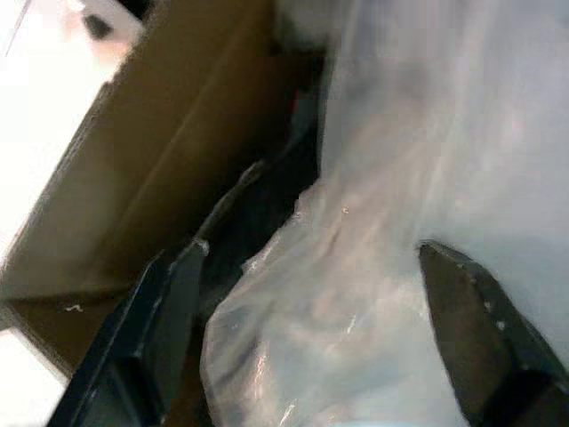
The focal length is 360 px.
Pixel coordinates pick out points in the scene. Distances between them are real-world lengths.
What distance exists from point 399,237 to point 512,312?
4.7 cm

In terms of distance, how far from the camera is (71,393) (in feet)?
0.20

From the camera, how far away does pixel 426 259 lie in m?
0.10

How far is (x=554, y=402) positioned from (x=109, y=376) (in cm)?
7.8

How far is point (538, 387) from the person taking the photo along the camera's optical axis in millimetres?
64

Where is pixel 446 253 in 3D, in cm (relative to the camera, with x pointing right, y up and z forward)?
(4.0, -1.0, 9.0)

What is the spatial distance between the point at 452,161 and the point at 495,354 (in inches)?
2.12

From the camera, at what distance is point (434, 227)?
10.7 centimetres

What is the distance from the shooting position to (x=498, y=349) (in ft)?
0.23

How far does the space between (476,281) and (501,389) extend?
0.071 ft

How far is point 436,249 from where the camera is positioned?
0.09 metres

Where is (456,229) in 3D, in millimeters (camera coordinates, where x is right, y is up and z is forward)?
(48, -5, 102)

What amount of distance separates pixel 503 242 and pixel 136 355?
0.09 meters

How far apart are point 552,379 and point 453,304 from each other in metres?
0.03

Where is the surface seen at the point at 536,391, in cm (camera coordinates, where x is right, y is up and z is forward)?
(4.5, -3.2, 6.4)

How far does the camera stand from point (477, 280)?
3.15 inches

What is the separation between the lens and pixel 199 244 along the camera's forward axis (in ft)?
0.37

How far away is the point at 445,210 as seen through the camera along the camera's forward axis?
0.343 feet
